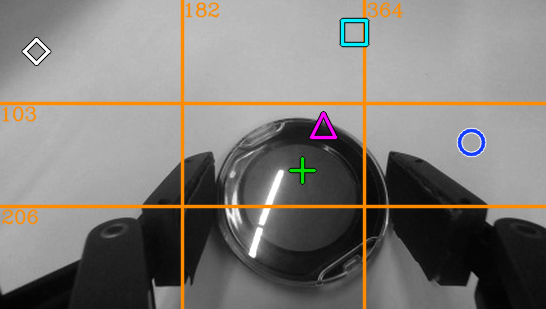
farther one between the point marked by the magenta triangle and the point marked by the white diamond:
the point marked by the white diamond
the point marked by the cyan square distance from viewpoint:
6.1 in
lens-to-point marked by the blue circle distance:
4.9 in
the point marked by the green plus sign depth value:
3.4 in
